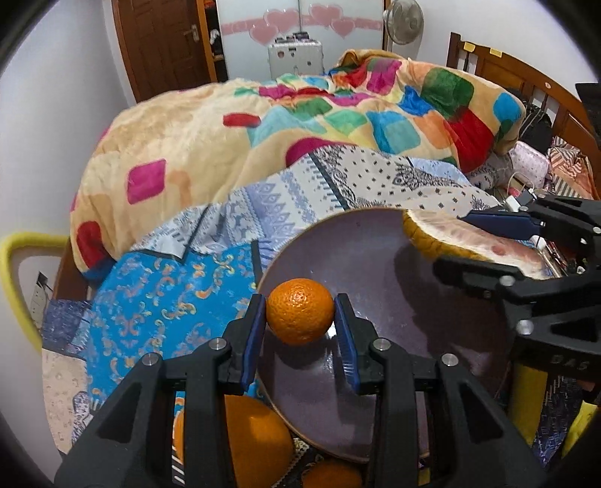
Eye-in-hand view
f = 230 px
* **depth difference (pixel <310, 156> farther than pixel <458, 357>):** 196mm
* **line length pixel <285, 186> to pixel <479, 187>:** 544mm
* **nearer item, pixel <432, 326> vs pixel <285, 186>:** pixel <432, 326>
